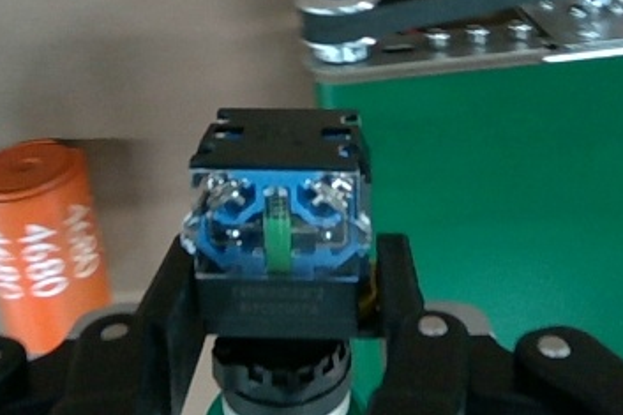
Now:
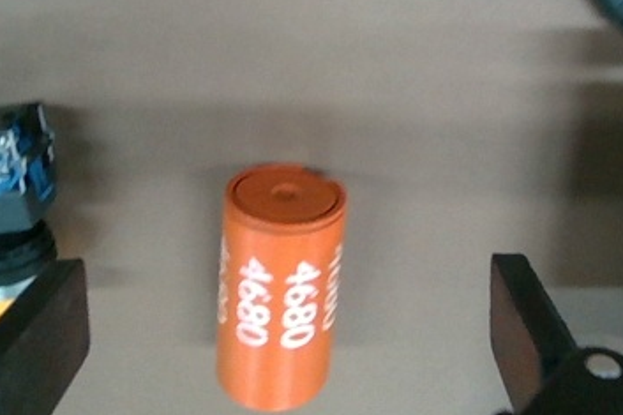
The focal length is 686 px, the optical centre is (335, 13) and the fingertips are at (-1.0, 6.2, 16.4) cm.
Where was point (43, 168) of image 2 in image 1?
out of view
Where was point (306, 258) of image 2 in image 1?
[33, 220]
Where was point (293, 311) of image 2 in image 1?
[36, 266]
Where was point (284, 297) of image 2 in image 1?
[23, 255]
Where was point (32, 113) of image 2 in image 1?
out of view
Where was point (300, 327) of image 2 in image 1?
[49, 279]
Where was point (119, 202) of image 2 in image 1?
out of view
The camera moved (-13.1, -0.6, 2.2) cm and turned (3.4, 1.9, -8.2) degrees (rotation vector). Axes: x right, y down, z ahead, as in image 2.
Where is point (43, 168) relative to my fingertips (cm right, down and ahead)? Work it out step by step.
Same point in image 1: out of view, so can't triangulate
Depth ≈ 25.7 cm
Right of the camera = (x − centre x) × depth / focal length = (43 − 335) × 25.7 / 686 = -10.9 cm
Down from the camera = (y − centre y) × depth / focal length = (168 − 13) × 25.7 / 686 = 5.8 cm
Offset = (right, down, depth) − fingertips = (-10.9, 5.8, 25.7) − (-1.0, 6.2, 16.4) = (-9.9, -0.4, 9.3) cm
Between the fingers? no
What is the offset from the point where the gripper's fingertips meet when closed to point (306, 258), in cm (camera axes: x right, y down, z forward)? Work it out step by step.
Same point in image 1: (33, 220)
Lens distortion: small
Without the rotation = (33, 220) rotated by (-3.4, -1.9, 8.2) degrees = (-31, 220)
Shift in x = -31 − 306 = -337 px
Pixels from centre = -31 − 335 = -366 px
Depth = (focal length × move right − pixels from centre × move ahead) / shift = (686 × (-13.1) − (-366) × 2.2) / (-337) = (-8986.6 − (-805.2)) / (-337) = -8181.4 / (-337) = 24.3 cm
Right of the camera = (x − centre x) × depth / focal length = (306 − 335) × 24.3 / 686 = -1.0 cm
Down from the camera = (y − centre y) × depth / focal length = (258 − 13) × 24.3 / 686 = 8.7 cm
Offset = (right, down, depth) − fingertips = (-1.0, 8.7, 24.3) − (-1.0, 6.2, 16.4) = (0.0, 2.5, 7.9) cm
Between the fingers? no
